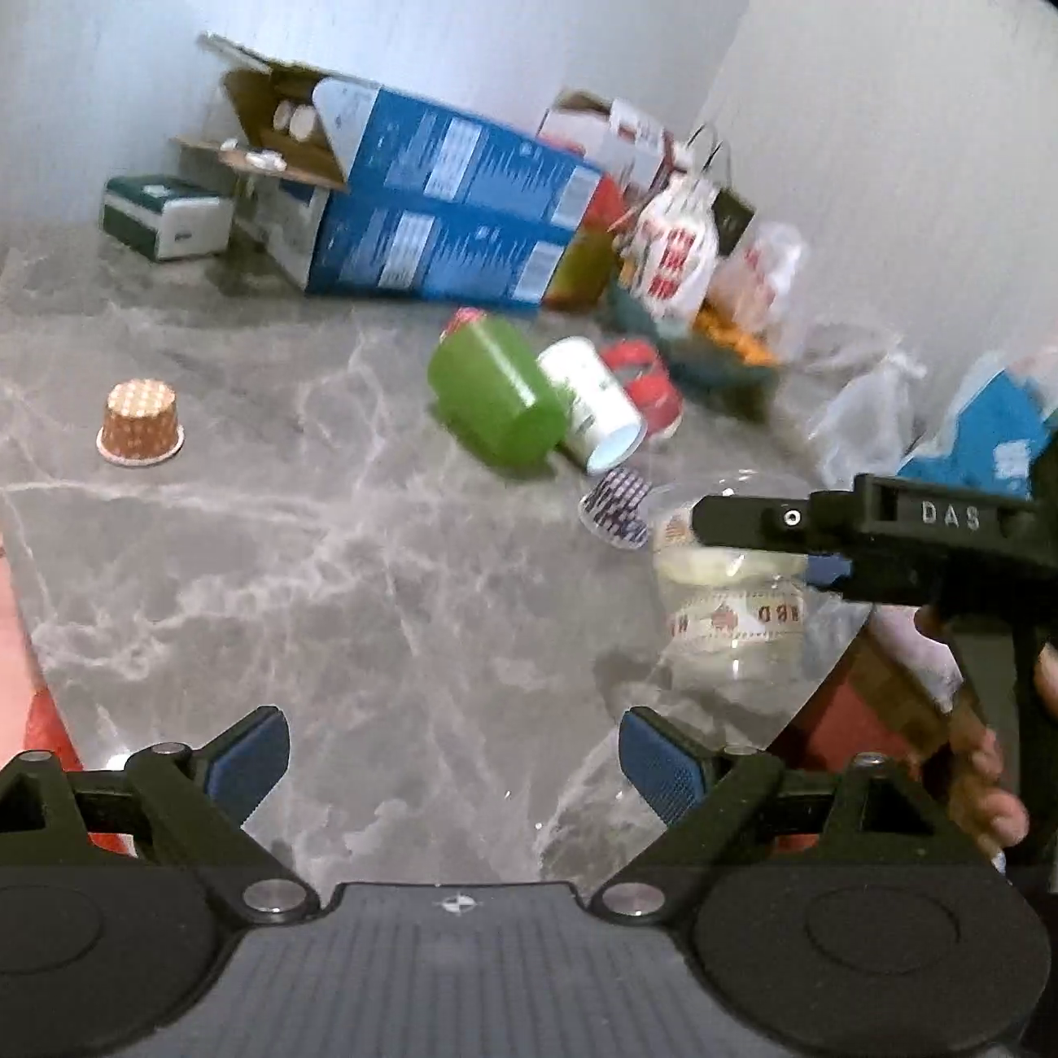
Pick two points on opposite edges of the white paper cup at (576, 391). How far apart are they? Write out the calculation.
Real span ≈ 9.9 cm
Endpoints: (547, 348), (623, 461)
Span in pixels = sqrt((623 - 547)^2 + (461 - 348)^2) = 136 px
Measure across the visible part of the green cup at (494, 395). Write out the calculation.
Real span ≈ 10.4 cm
Endpoints: (457, 327), (533, 465)
Span in pixels = sqrt((533 - 457)^2 + (465 - 327)^2) = 158 px
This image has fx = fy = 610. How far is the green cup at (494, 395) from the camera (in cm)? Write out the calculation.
Distance = focal length * real span / span in pixels = 610 * 10.4 / 158 = 40.2 cm
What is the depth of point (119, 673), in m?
0.20
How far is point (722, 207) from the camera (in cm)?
89.4
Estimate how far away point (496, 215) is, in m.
0.54
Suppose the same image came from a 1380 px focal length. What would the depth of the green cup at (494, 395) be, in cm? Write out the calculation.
Distance = focal length * real span / span in pixels = 1380 * 10.4 / 158 = 90.8 cm
